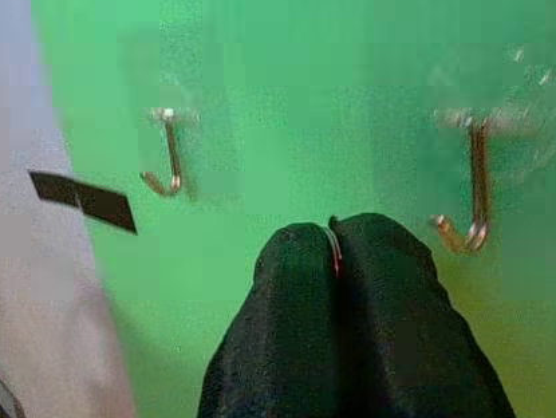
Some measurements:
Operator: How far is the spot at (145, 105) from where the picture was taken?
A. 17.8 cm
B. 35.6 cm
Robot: A
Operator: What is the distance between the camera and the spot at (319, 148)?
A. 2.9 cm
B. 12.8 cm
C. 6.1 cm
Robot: B
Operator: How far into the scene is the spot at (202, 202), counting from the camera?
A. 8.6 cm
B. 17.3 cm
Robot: B
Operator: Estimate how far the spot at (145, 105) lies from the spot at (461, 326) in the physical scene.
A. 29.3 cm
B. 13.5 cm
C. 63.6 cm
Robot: B
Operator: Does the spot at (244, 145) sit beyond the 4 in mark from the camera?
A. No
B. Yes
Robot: B
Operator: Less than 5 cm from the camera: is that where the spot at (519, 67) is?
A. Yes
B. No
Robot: B
